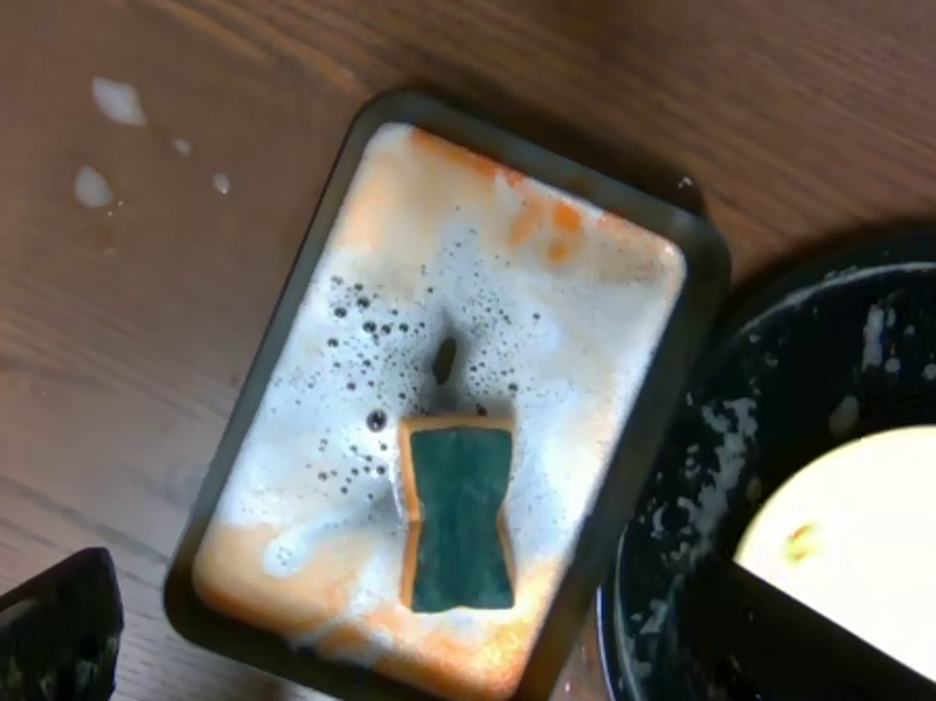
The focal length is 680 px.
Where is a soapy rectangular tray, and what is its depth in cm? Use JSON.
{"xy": [236, 639], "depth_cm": 33.5}
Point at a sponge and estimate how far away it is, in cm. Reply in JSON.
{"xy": [452, 448], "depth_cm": 32.1}
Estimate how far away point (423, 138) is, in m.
0.334
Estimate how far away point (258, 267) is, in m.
0.345
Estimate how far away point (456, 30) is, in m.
0.342
